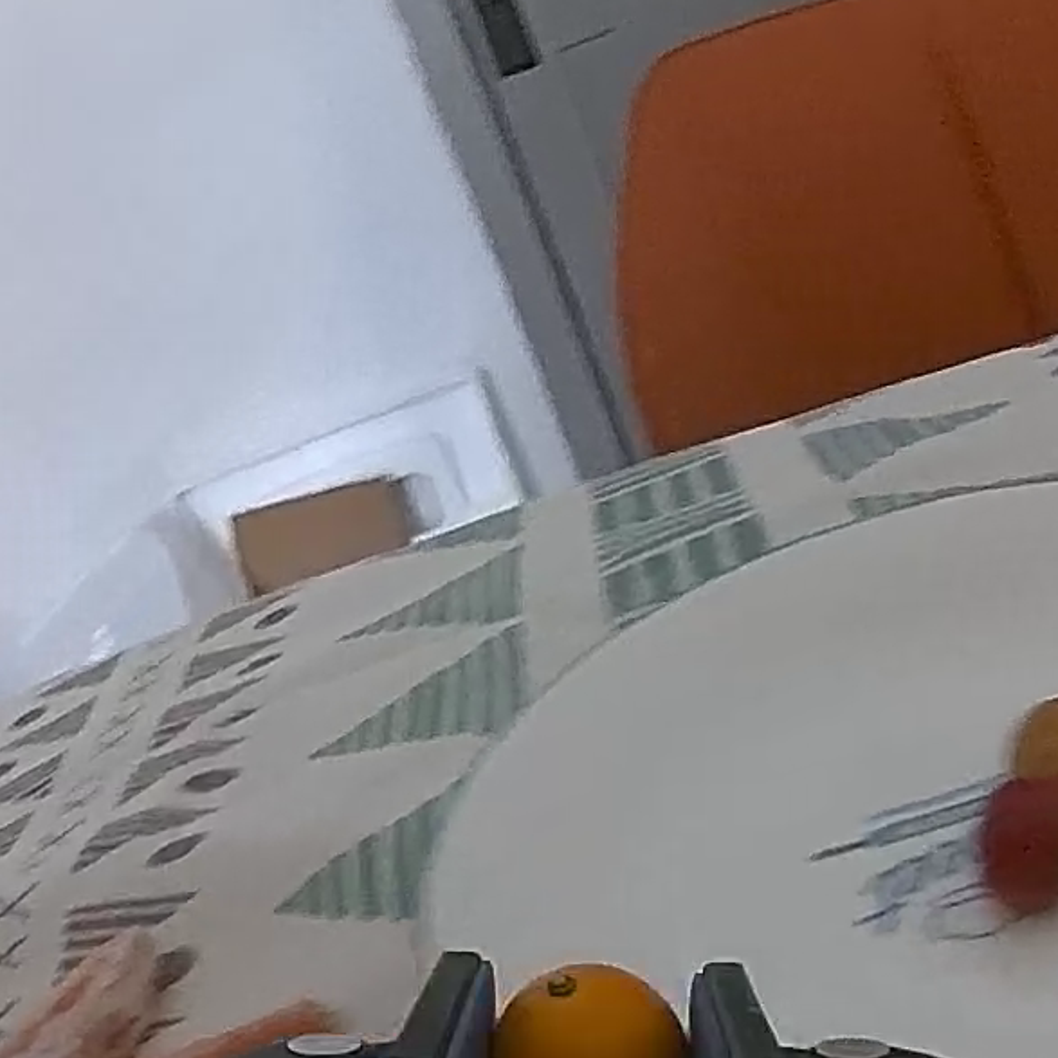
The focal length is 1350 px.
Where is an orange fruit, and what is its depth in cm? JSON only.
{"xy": [586, 1049], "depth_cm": 12.0}
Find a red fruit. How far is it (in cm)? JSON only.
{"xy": [1037, 822], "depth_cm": 23.8}
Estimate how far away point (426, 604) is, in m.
0.50
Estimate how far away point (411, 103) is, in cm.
160.7
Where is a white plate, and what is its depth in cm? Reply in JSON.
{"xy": [766, 772], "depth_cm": 30.8}
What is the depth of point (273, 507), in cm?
180.5
